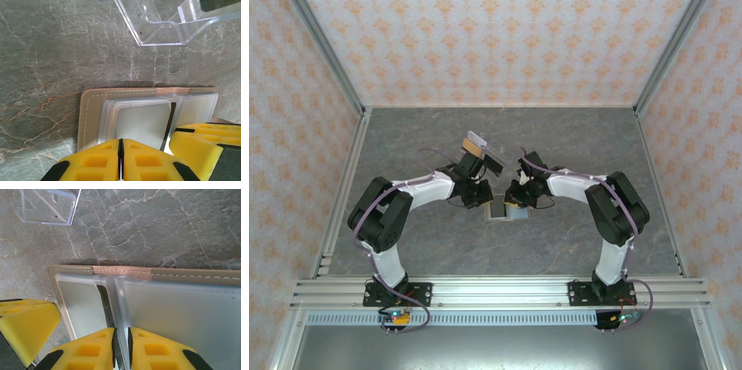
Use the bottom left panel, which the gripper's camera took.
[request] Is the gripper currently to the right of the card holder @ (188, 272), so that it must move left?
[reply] nope
